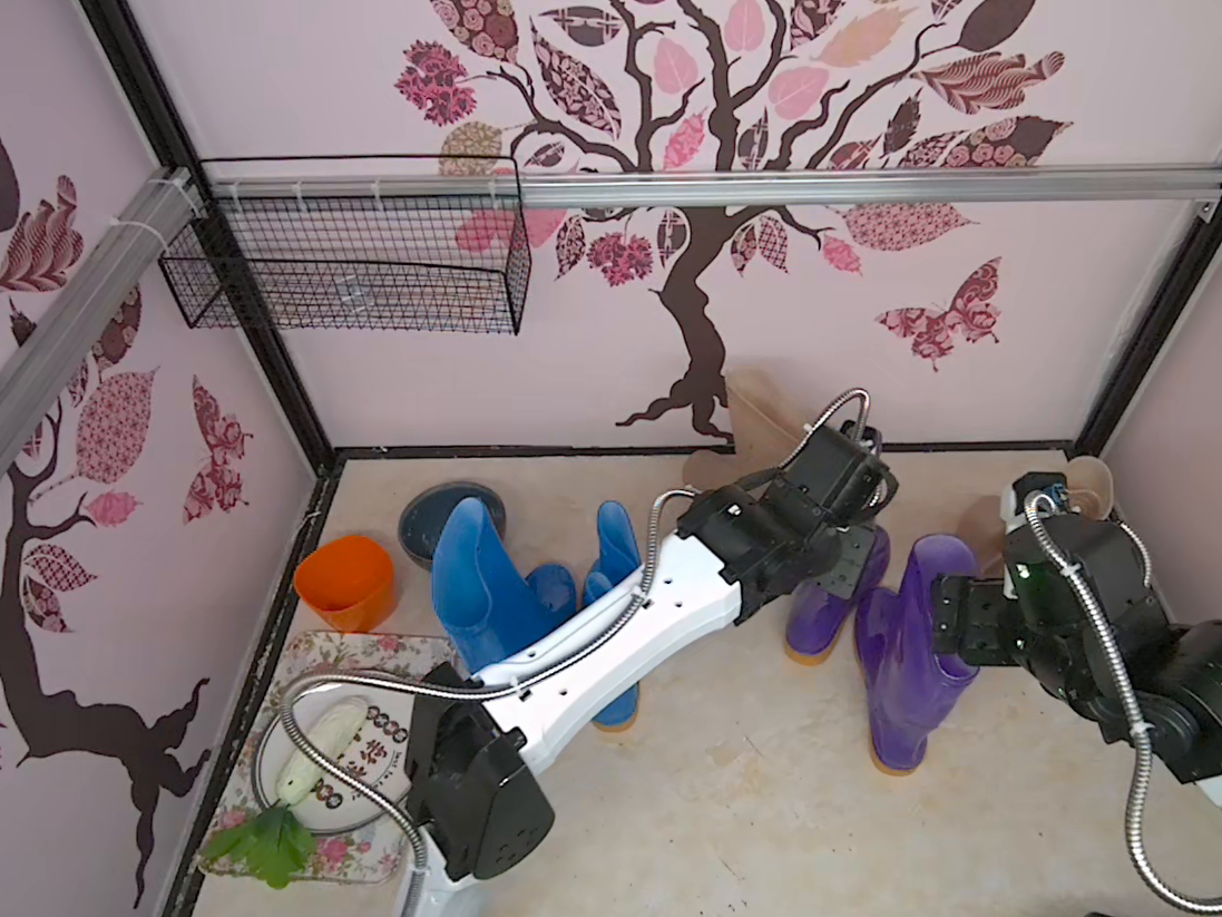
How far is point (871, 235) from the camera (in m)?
1.030
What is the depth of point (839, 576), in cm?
71.1
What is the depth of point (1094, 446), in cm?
124.8
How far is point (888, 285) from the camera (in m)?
1.079
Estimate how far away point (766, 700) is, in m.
0.965
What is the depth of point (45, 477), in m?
0.729
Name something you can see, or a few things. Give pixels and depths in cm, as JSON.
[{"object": "horizontal aluminium rail", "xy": [302, 191], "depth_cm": 92.5}, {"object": "grey blue ceramic bowl", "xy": [418, 518], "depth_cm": 107.7}, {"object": "diagonal aluminium rail", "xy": [84, 316], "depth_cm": 72.5}, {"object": "black wire basket", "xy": [412, 267], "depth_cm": 81.5}]
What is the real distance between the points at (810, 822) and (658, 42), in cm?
84.0
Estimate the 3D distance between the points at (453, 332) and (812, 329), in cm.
50.0
